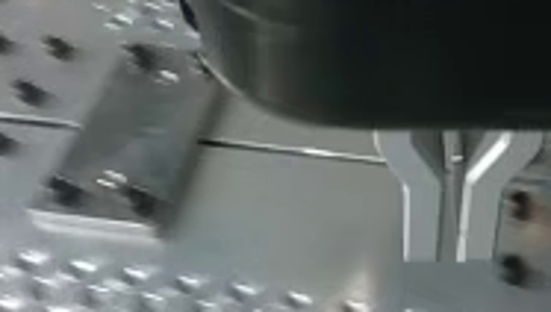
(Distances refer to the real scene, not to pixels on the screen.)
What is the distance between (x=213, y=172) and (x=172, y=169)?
0.051ft

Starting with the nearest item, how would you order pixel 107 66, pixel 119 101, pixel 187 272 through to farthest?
pixel 187 272 → pixel 119 101 → pixel 107 66

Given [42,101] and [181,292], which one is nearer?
[181,292]

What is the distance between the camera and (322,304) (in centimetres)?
30.2

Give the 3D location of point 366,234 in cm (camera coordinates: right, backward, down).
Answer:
(3.3, -32.1, 2.8)

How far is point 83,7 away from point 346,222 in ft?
0.621

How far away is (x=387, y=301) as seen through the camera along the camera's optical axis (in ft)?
0.978

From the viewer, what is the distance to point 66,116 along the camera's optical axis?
388 mm

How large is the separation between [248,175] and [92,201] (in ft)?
0.192

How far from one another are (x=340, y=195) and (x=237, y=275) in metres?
0.050

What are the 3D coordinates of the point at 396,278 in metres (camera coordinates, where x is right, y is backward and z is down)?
(0.041, -0.305, 0.042)

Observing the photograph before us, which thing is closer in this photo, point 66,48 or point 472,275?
point 472,275

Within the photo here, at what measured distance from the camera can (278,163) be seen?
0.352 meters

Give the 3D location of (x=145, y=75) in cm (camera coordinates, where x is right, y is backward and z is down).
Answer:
(-5.4, -39.2, -3.4)

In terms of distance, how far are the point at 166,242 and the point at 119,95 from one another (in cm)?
8.2

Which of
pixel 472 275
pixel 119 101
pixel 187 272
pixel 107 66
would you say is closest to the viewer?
pixel 472 275

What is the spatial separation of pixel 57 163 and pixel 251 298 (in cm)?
10.3

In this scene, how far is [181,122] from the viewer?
36.9 cm

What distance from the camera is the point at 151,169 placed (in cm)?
35.2

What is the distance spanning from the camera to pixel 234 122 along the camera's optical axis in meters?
0.371

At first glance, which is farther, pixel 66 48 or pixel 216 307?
pixel 66 48

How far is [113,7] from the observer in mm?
440

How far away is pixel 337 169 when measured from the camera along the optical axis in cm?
34.5
